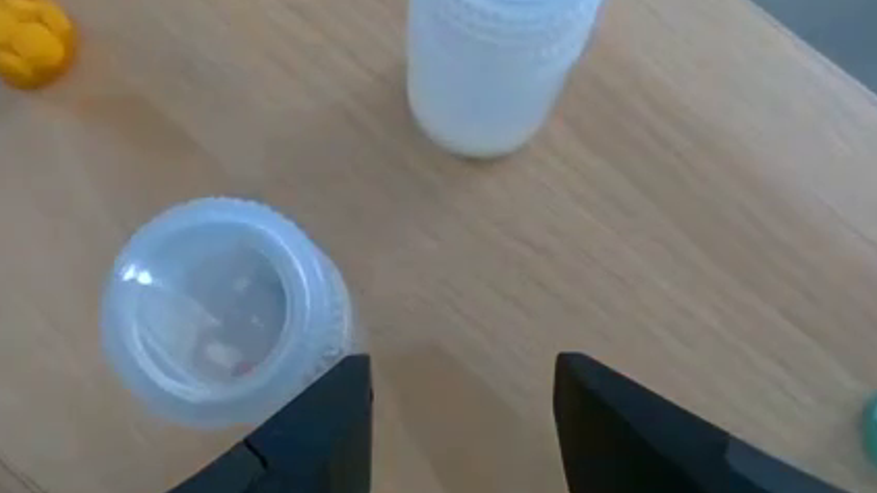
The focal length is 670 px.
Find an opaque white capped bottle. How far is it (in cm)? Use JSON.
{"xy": [497, 19], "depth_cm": 10.6}
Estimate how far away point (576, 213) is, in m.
0.16
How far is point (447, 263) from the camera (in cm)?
15.5
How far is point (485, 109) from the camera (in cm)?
13.4
